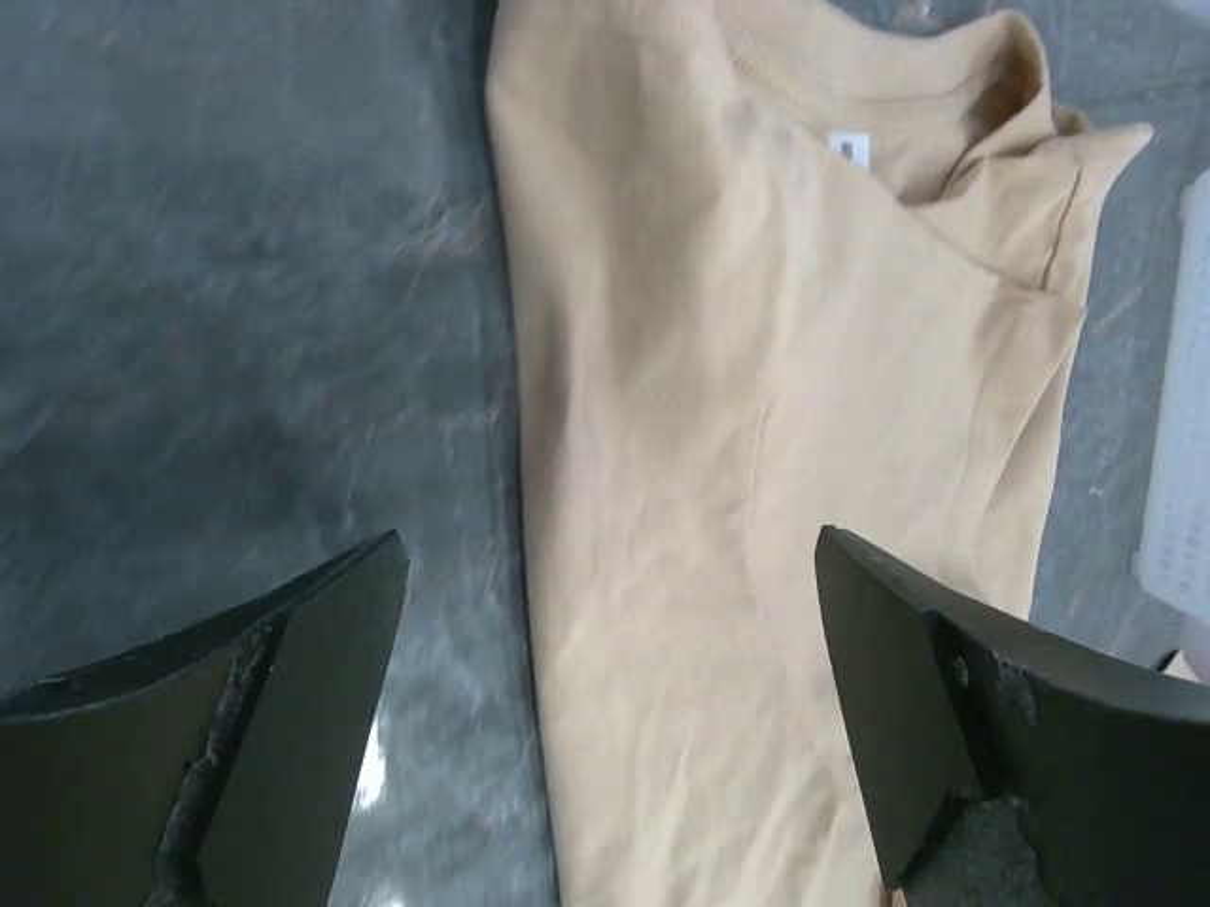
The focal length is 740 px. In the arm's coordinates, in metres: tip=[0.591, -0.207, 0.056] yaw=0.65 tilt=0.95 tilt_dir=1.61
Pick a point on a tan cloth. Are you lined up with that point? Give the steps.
Tan cloth: at (779, 341)
Spot straight below the gripper: (514, 517)
Error right in the image ≈ 0.072 m
Error up in the image ≈ 0.042 m
Image right, in the arm's axes = (cos(yaw), sin(yaw)) = (cos(0.65), sin(0.65)) = (0.796, 0.605)
Image up, in the arm's axes = (-sin(yaw), cos(yaw)) = (-0.605, 0.796)
Move = error right · image right + error up · image up = 0.072 · (0.796, 0.605) + 0.042 · (-0.605, 0.796) = (0.032, 0.077) m
Target = tip + move = (0.591, -0.207) + (0.032, 0.077) = (0.623, -0.130) m
Distance to move = √(0.032² + 0.077²) = 0.083 m
Lined up (within 0.02 m)? 0.083 ≥ 0.02, so no
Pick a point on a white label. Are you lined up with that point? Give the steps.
White label: at (851, 146)
Spot straight below the gripper: (514, 517)
Error right in the image ≈ 0.117 m
Error up in the image ≈ 0.102 m
Image right, in the arm's axes = (cos(yaw), sin(yaw)) = (cos(0.65), sin(0.65)) = (0.796, 0.605)
Image up, in the arm's axes = (-sin(yaw), cos(yaw)) = (-0.605, 0.796)
Move = error right · image right + error up · image up = 0.117 · (0.796, 0.605) + 0.102 · (-0.605, 0.796) = (0.031, 0.152) m
Target = tip + move = (0.591, -0.207) + (0.031, 0.152) = (0.622, -0.055) m
Distance to move = √(0.031² + 0.152²) = 0.155 m
Lined up (within 0.02 m)? 0.155 ≥ 0.02, so no
